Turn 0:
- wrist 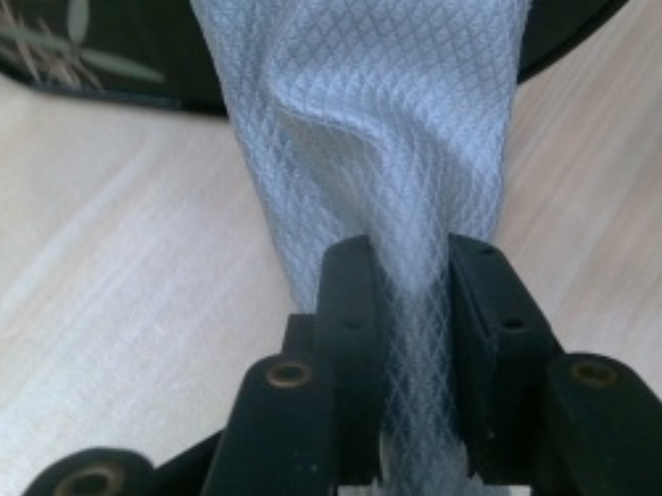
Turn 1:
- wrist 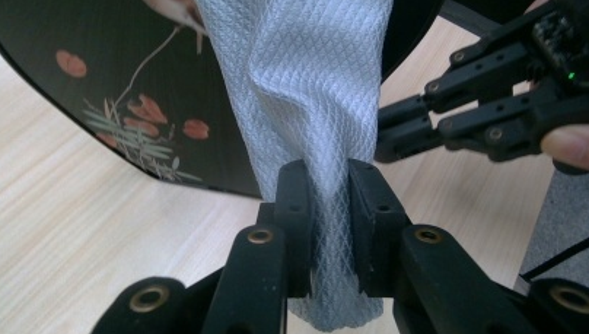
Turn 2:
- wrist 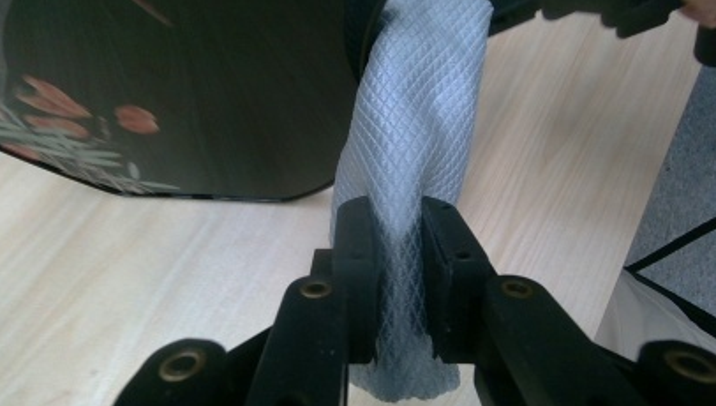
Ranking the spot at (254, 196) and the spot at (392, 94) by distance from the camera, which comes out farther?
The spot at (254, 196) is the more distant one.
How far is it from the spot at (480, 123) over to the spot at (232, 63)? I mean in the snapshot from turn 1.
Looks like 4.8 inches.
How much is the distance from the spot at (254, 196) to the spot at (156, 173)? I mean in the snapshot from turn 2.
I'd say 2.1 inches.
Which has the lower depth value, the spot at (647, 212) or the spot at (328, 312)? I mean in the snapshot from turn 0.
That's the spot at (328, 312).
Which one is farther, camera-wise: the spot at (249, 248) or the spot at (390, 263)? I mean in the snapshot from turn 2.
That's the spot at (249, 248).
